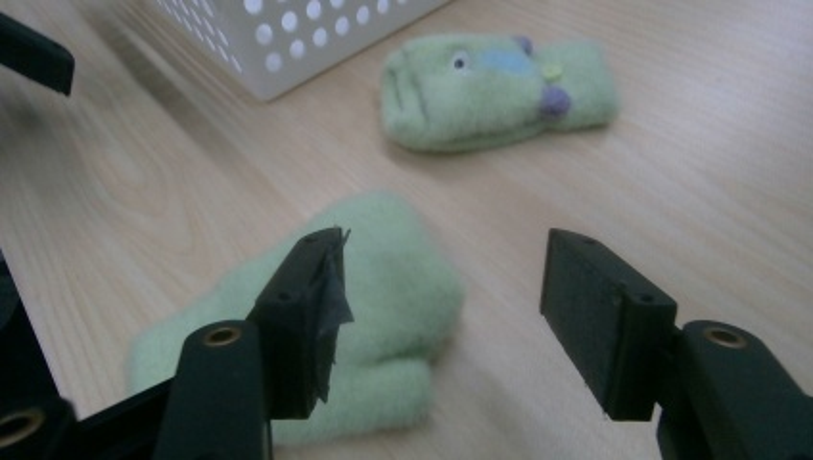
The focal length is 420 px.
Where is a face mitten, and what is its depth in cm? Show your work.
Location: (478, 91)
Endpoints: (382, 97), (612, 83)
Size in pixels = sqrt((612 - 382)**2 + (97 - 83)**2) = 230 px
Real size ~ 11.1 cm
Distance from the camera = focal length * real size / size in pixels = 420 * 11.1 / 230 = 20.3 cm
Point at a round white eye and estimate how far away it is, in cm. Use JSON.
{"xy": [461, 62], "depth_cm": 20.2}
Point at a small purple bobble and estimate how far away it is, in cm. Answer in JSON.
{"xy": [555, 106], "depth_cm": 19.0}
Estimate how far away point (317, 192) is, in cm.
19.4
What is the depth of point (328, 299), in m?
0.082
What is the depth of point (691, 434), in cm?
6.3
